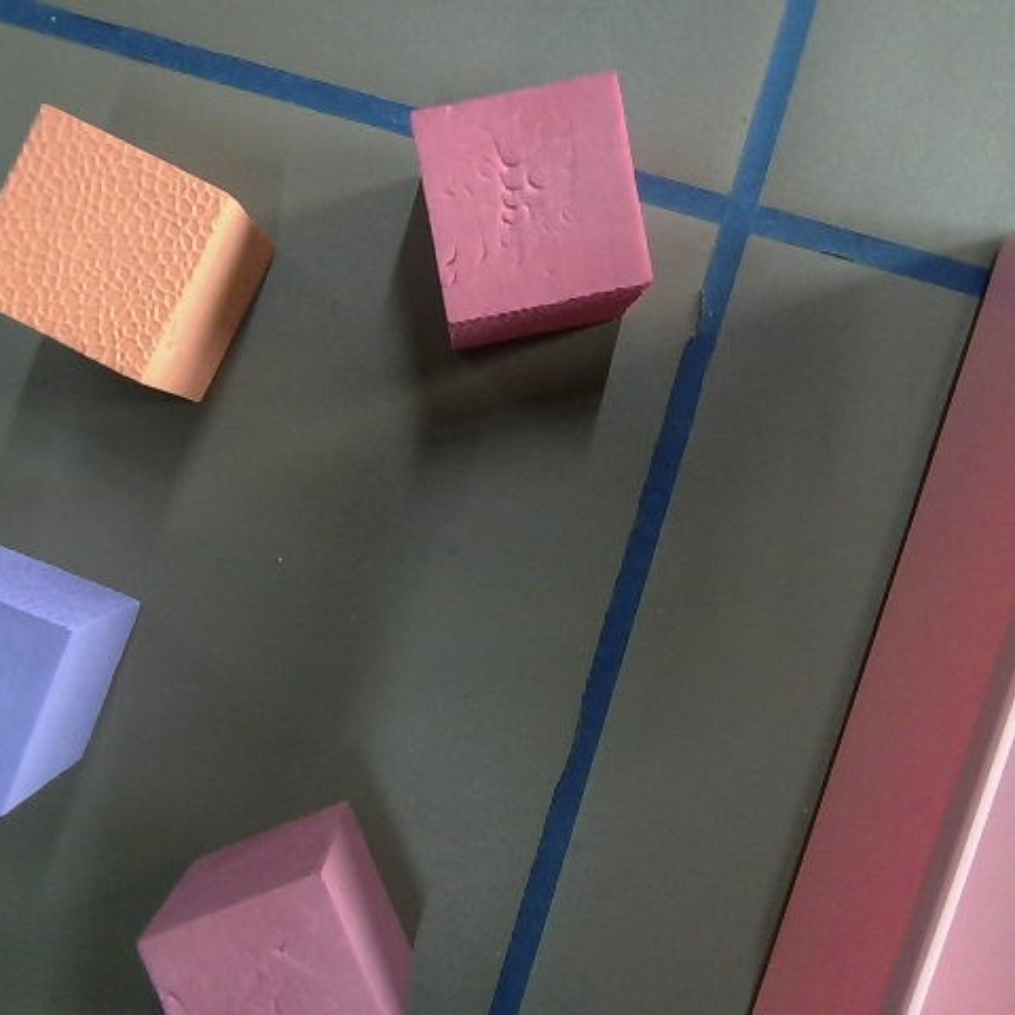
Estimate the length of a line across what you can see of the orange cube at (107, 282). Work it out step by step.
True size ≈ 5.9 cm
Edges: (74, 349), (166, 164)
Apparent size = √((166 - 74)² + (349 - 164)²) = 207 px
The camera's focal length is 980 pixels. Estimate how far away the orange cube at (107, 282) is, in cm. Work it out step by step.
Distance from the camera = focal length · true size / apparent size = 980 · 5.9 / 207 = 27.9 cm
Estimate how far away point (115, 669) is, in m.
0.338
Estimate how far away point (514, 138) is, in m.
0.276
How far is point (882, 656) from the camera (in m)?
0.322
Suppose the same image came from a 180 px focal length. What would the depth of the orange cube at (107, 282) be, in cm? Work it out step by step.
Distance from the camera = focal length · true size / apparent size = 180 · 5.9 / 207 = 5.1 cm
